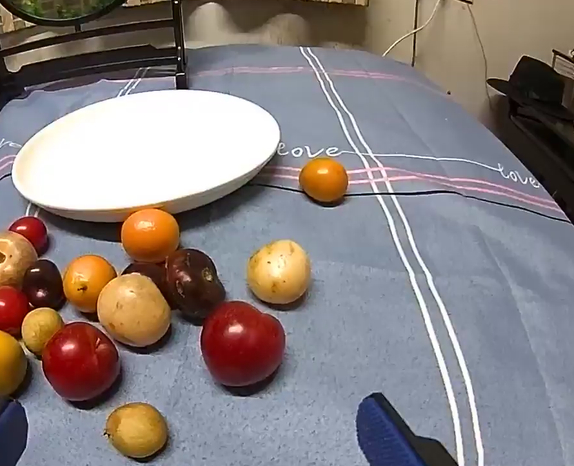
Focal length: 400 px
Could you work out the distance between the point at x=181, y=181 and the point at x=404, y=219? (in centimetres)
19.1 centimetres.
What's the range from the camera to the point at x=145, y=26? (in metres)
0.565 metres.
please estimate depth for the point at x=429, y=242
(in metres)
0.299 metres.
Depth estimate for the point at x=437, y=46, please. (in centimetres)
119.3 centimetres.
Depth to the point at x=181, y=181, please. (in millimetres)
336 millimetres.
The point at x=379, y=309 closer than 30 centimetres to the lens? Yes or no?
Yes.
